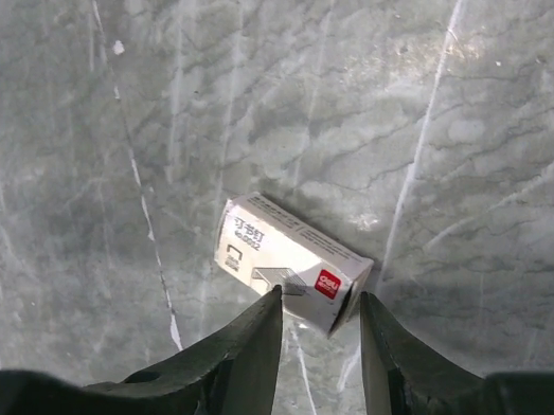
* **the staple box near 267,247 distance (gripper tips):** 1 inch.
